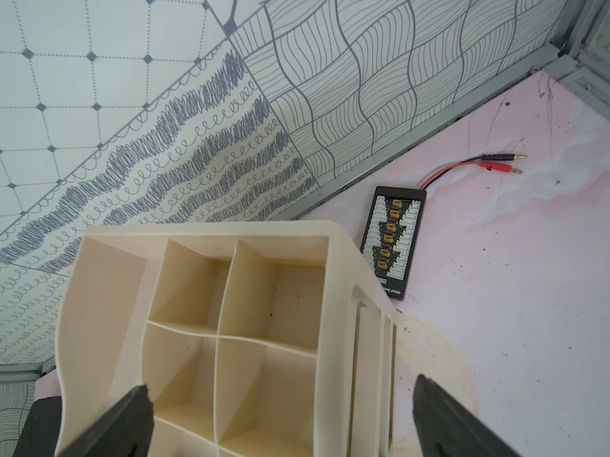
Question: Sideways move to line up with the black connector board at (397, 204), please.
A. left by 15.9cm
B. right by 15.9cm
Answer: B

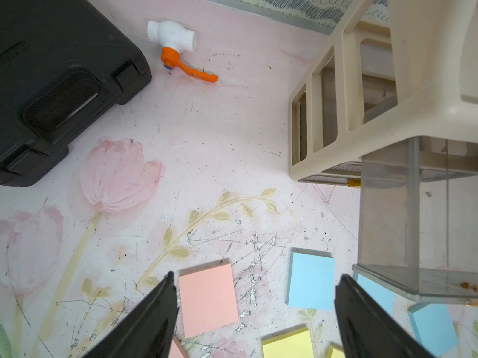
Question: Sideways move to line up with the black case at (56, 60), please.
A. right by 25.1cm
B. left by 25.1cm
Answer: B

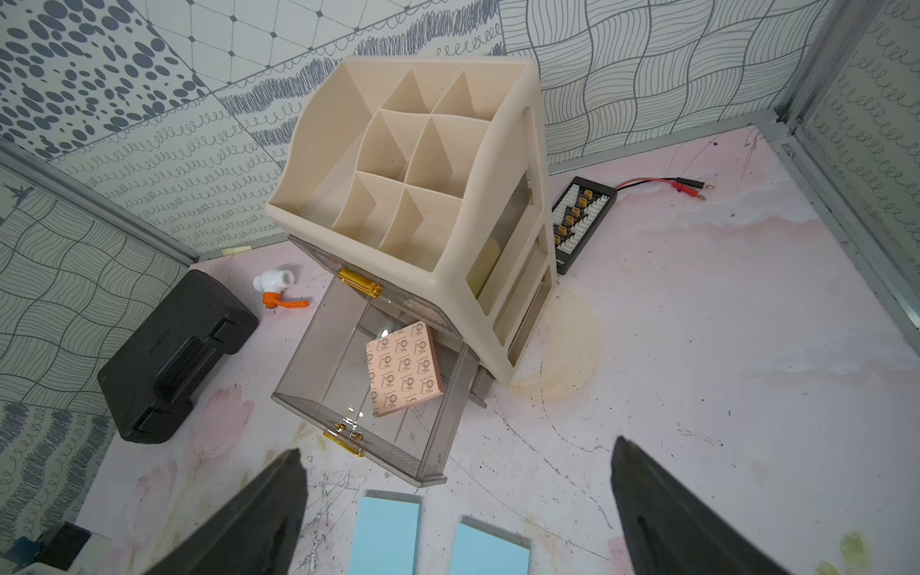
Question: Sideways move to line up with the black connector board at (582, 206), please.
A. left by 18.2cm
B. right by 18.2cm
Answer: B

